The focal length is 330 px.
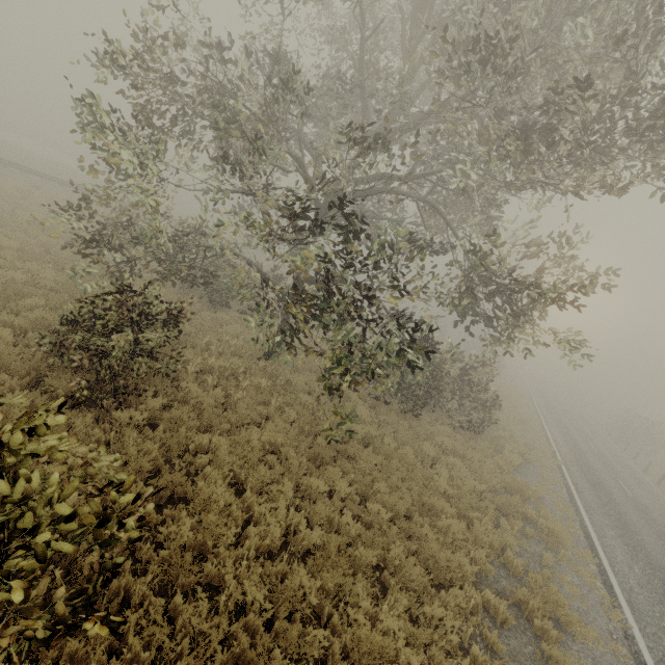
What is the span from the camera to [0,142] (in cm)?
3112

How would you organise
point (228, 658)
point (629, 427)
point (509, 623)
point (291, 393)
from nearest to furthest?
point (228, 658) → point (509, 623) → point (291, 393) → point (629, 427)

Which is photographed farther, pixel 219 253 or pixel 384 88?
pixel 219 253

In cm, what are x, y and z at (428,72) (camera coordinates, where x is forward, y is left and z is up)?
(875, -253, 685)

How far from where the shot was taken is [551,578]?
828 centimetres

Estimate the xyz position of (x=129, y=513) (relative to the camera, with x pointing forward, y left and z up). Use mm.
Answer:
(3123, 1908, -1703)

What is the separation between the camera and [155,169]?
22.9 feet

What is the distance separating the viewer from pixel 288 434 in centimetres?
872

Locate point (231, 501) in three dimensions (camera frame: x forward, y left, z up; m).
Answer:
(6.07, 1.85, -3.08)

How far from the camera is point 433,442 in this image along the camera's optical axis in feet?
41.8

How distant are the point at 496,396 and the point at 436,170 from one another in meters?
10.3

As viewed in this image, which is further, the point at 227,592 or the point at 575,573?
the point at 575,573

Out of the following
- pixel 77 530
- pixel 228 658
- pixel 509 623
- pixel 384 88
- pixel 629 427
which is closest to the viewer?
pixel 77 530

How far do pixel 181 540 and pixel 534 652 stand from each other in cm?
681

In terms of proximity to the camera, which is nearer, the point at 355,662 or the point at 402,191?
the point at 355,662

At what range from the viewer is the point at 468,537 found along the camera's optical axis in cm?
827

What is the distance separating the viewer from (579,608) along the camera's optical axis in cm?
793

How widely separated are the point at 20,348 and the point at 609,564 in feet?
55.6

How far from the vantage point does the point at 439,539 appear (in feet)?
25.6

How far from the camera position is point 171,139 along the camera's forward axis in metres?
8.65

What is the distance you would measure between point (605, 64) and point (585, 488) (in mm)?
16576

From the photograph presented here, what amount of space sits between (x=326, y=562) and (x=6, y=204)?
72.8 ft
